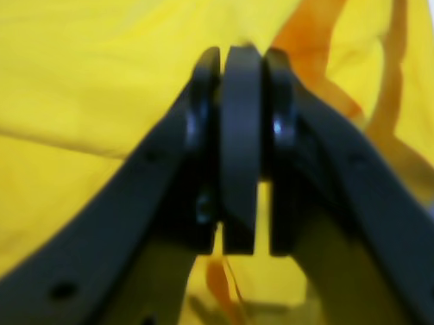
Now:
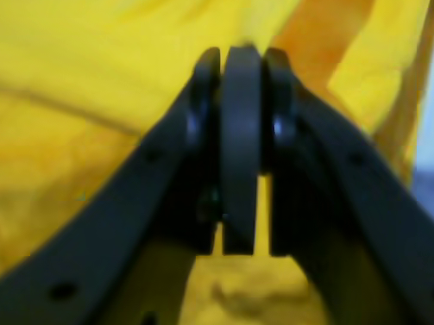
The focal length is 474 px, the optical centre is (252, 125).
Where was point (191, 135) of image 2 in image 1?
on the gripper
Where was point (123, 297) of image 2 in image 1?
on the gripper
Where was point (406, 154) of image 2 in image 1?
out of view
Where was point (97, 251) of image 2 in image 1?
on the gripper
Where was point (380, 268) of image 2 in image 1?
on the gripper
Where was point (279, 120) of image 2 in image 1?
on the gripper
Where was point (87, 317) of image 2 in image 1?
on the gripper
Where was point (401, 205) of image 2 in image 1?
on the gripper
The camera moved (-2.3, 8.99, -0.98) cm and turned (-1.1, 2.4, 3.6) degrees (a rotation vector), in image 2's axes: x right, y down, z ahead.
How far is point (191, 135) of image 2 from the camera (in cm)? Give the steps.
In image 1: it moves with the camera, so can't triangulate
Estimated depth ~ 8.8 cm
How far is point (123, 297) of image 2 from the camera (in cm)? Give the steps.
In image 1: it moves with the camera, so can't triangulate
Estimated depth ~ 6.1 cm
